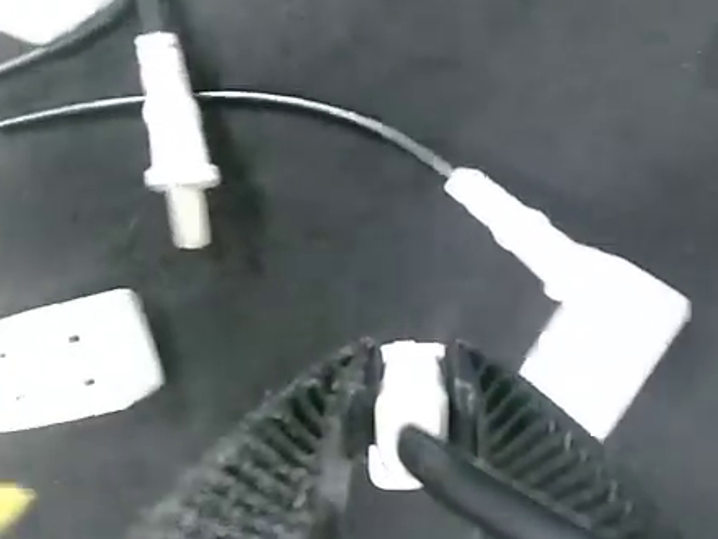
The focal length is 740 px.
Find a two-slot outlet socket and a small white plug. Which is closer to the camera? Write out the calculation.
Two-slot outlet socket: at (51, 363), depth ≈ 19.6 cm
Small white plug: at (412, 396), depth ≈ 12.0 cm
Comparison: 12.0 < 19.6
Closer: small white plug
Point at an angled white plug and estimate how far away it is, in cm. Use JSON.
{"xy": [599, 329], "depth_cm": 16.8}
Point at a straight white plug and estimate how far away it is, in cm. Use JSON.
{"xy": [167, 134], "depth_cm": 18.0}
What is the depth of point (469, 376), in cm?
12.2
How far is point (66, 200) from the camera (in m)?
0.202
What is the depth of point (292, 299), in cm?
20.0
